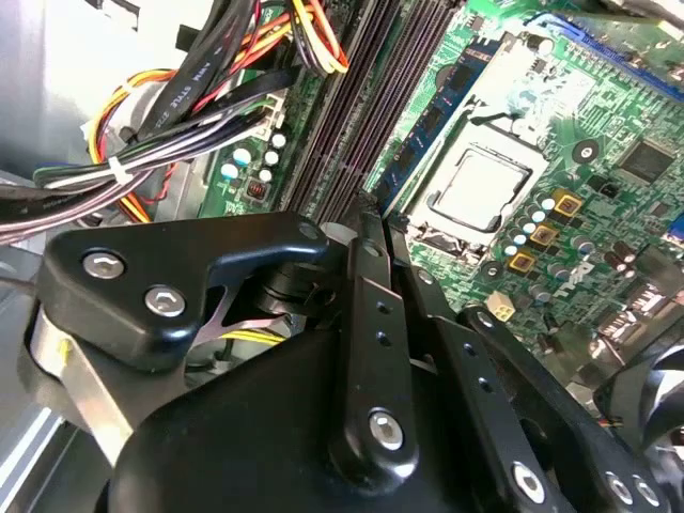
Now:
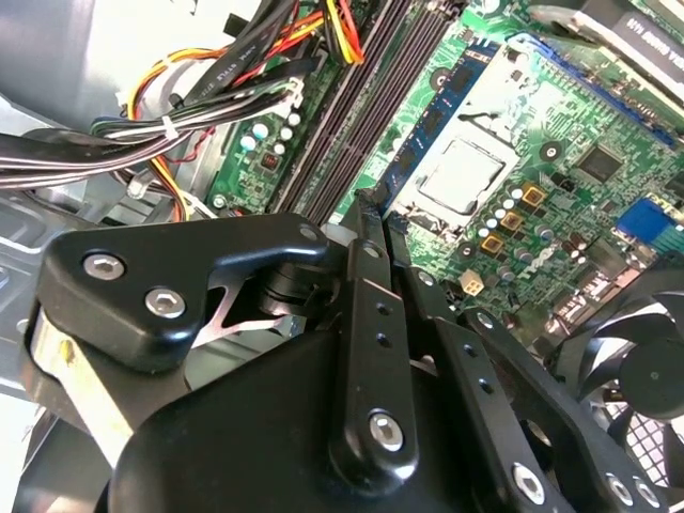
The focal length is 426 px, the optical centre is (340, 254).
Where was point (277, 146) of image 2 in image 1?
[262, 173]
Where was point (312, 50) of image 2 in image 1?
[292, 59]
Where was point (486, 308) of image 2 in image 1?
[519, 331]
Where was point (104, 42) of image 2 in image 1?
[62, 70]
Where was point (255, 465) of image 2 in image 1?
on the gripper
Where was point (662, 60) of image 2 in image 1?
out of view
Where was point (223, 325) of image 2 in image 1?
on the gripper
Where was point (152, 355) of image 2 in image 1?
on the gripper
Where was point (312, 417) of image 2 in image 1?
on the gripper
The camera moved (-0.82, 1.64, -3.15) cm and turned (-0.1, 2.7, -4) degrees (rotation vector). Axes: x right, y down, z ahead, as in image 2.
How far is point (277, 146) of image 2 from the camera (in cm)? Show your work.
Same point in image 1: (262, 173)
Lens distortion: small
Corrected for the turn = (262, 173) rotated by (0.1, -2.7, 4) degrees = (247, 165)
Parallax in x = 247 - 277 = -30 px
Pixels from centre = 247 - 340 = -93 px
Depth = (focal length * move right - pixels from centre * move ahead) / parallax = (426 * (-0.82) - (-93) * (-3.15)) / (-30) = (-349.32 - 292.95) / (-30) = -642.27 / (-30) = 21.4 cm
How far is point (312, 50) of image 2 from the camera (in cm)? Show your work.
Same point in image 1: (292, 59)
Lens distortion: small
Corrected for the turn = (292, 59) rotated by (0.1, -2.7, 4) degrees = (285, 53)
Parallax in x = 285 - 312 = -27 px
Pixels from centre = 285 - 340 = -55 px
Depth = (focal length * move right - pixels from centre * move ahead) / parallax = (426 * (-0.82) - (-55) * (-3.15)) / (-27) = (-349.32 - 173.25) / (-27) = -522.57 / (-27) = 19.4 cm
